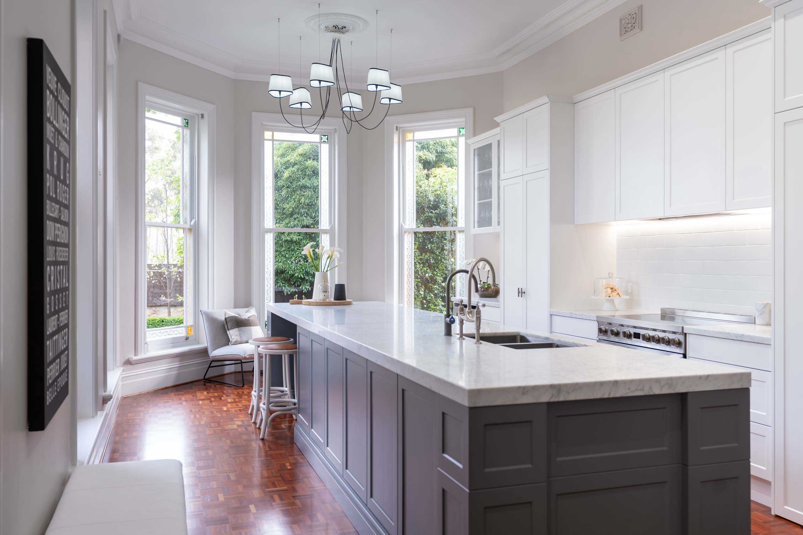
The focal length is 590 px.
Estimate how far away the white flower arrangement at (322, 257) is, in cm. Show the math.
Edges: (301, 251), (340, 251)
Actual size ≈ 35.9 cm
Size in pixels = 340 - 301 = 39 px
Depth = focal length × actual size / size in pixels = 590 × 35.9 / 39 = 543.1 cm
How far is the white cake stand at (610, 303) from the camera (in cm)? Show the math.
Edges: (592, 303), (629, 303)
Actual size ≈ 30.2 cm
Size in pixels = 629 - 592 = 37 px
Depth = focal length × actual size / size in pixels = 590 × 30.2 / 37 = 481.6 cm
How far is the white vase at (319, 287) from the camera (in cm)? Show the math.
Edges: (321, 271), (320, 300)
Actual size ≈ 26.0 cm
Size in pixels = √((321 - 320)² + (300 - 271)²) = 29 px
Depth = focal length × actual size / size in pixels = 590 × 26.0 / 29 = 529.0 cm
